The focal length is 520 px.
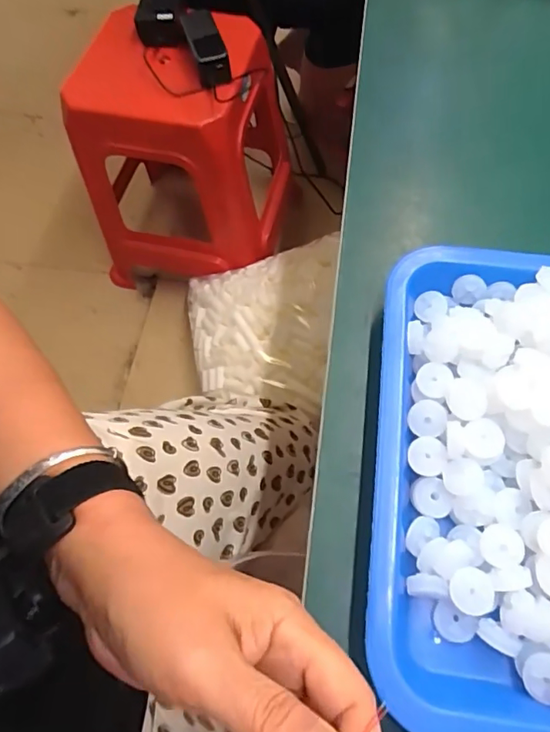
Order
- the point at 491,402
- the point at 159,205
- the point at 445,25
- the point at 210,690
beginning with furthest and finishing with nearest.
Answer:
the point at 159,205, the point at 445,25, the point at 491,402, the point at 210,690

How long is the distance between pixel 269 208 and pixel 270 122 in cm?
23.2

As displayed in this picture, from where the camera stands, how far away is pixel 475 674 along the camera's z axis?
26.5 cm

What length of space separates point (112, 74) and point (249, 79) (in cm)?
26.6

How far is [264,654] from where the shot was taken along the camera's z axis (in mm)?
208

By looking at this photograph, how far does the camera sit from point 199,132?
84.8cm

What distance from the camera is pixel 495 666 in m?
0.27

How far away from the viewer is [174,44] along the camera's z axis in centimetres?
89.7

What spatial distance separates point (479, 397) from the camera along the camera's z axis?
0.935 ft

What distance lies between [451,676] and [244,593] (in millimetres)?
127

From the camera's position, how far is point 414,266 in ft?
1.07

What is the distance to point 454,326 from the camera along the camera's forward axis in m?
0.31

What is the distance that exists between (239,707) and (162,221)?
4.710 feet

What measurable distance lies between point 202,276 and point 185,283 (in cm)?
15.5

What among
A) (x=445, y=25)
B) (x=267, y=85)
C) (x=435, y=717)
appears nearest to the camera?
(x=435, y=717)

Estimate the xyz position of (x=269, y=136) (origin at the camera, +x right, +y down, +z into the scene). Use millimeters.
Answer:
(-13, -593, 1306)

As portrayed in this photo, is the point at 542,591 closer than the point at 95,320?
Yes

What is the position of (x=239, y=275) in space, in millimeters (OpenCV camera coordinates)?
(-72, -185, 1043)

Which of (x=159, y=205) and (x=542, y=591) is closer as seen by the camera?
(x=542, y=591)

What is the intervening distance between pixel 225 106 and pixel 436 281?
2.102ft

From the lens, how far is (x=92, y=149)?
0.92 m

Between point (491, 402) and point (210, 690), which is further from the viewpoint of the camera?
point (491, 402)

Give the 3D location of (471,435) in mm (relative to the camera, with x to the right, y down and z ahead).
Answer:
(106, 37, 281)
